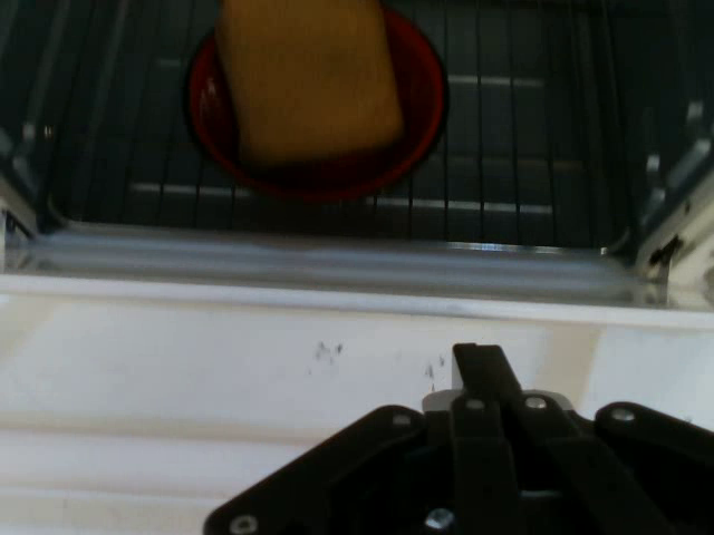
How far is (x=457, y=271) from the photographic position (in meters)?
0.428

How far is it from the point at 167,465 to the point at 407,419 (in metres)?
0.326

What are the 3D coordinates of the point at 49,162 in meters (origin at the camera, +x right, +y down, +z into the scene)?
(-0.197, -0.067, 0.435)

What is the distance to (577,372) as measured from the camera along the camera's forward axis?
449 millimetres

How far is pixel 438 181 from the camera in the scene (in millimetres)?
500

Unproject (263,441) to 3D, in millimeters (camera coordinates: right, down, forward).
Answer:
(-59, 110, 425)

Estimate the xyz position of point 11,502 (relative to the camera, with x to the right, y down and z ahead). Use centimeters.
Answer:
(-20.7, 14.1, 40.7)

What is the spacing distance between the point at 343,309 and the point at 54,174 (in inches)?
8.24

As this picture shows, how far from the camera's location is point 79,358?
17.55 inches

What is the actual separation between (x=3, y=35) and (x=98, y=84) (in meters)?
0.116

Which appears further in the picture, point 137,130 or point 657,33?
point 137,130

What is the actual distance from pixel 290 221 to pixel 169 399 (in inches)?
5.79

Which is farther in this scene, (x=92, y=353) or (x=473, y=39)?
(x=473, y=39)

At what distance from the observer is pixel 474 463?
0.357ft

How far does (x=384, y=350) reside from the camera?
45.2 cm

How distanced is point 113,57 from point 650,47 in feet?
1.233

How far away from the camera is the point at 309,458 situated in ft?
0.388

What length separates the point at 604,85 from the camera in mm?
497

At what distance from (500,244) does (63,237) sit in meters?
0.292

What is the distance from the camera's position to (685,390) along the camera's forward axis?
445 millimetres
